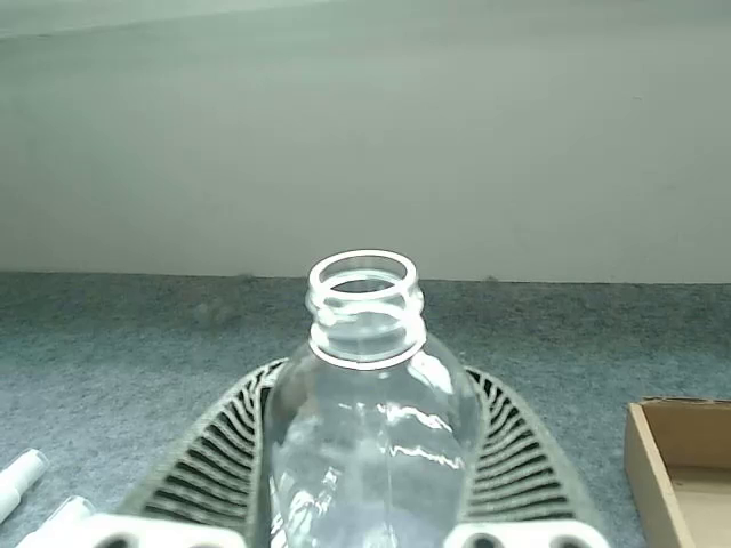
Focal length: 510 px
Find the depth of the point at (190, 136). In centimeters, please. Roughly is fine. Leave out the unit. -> 48
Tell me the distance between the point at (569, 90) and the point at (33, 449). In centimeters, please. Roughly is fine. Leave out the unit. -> 44
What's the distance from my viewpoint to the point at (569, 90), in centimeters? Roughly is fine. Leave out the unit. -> 39
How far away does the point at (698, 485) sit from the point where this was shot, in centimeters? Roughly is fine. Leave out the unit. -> 26
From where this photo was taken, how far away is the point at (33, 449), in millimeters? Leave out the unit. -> 316
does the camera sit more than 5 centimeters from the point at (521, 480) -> Yep.
